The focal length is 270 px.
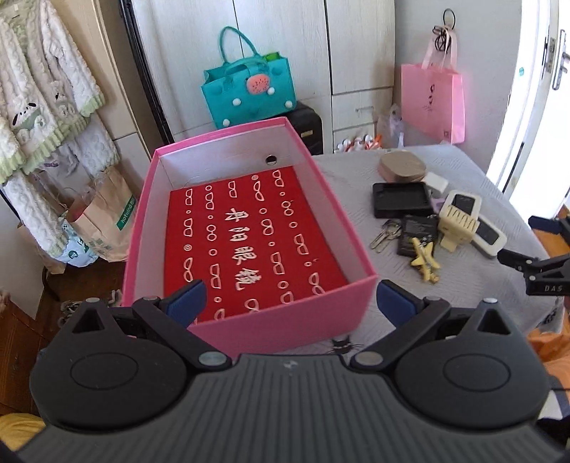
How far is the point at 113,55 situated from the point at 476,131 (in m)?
1.419

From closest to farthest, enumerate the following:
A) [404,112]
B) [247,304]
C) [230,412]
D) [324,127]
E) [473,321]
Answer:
[230,412] → [473,321] → [247,304] → [404,112] → [324,127]

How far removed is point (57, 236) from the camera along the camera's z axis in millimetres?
658

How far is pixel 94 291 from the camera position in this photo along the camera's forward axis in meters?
1.078

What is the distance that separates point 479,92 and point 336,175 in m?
0.685

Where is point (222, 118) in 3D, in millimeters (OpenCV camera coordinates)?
(-220, -345, 840)

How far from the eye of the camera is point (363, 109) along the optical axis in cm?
119.2

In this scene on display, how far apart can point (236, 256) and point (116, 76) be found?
3.373ft

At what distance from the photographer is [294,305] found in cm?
17.7

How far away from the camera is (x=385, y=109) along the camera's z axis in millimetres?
1223

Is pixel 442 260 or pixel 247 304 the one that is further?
pixel 442 260

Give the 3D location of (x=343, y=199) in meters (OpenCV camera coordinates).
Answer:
(0.086, -0.032, 0.405)

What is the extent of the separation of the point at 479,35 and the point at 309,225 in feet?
2.821

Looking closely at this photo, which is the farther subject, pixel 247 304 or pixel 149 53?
pixel 149 53

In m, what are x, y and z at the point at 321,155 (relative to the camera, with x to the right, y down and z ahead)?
(0.063, -0.117, 0.474)

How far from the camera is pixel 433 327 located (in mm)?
68

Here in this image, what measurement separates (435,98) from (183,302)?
1033 millimetres

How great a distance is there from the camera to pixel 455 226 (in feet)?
0.954

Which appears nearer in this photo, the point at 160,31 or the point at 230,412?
the point at 230,412

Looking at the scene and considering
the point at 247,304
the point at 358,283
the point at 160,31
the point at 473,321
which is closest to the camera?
the point at 473,321

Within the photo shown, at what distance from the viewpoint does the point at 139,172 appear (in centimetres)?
115.6

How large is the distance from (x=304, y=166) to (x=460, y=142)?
799mm

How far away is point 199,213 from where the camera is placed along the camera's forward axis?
14.33 inches
